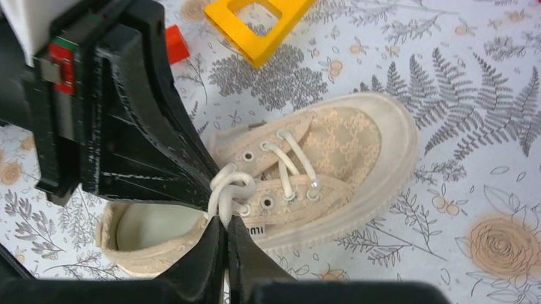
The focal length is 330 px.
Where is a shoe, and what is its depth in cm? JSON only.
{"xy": [324, 150], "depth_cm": 24.5}
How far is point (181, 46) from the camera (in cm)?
33.7
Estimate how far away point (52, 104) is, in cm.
13.3
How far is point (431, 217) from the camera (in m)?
0.243
